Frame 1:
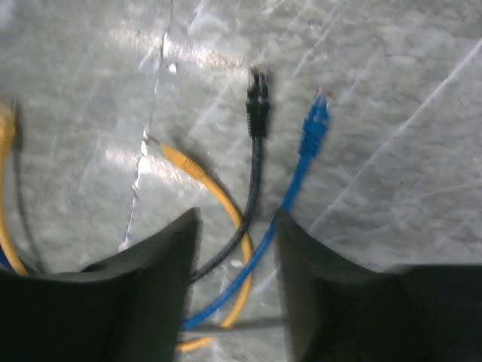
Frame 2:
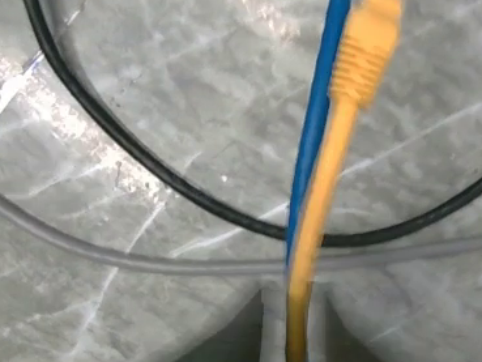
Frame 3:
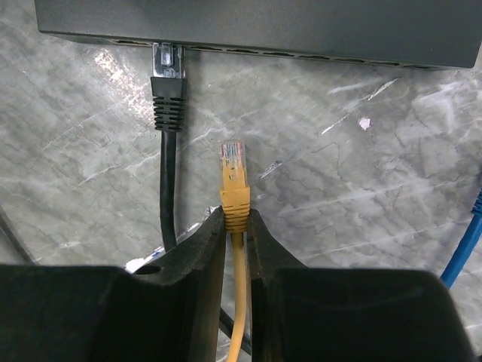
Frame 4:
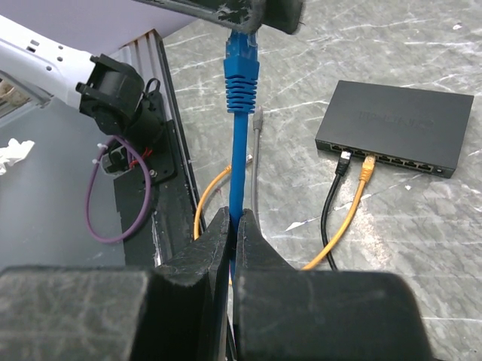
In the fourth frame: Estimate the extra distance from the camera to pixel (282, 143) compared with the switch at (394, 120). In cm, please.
7.0
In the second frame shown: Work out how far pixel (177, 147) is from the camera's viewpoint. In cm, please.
23.4
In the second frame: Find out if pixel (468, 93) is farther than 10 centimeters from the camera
yes
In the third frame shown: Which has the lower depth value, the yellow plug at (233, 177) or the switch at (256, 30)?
switch
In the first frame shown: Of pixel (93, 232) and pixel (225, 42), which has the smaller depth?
pixel (225, 42)
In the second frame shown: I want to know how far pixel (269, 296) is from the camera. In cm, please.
23.4
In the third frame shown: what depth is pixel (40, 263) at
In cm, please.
15.9
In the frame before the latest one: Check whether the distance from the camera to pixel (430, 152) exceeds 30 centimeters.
no
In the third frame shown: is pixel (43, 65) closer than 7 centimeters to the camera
no
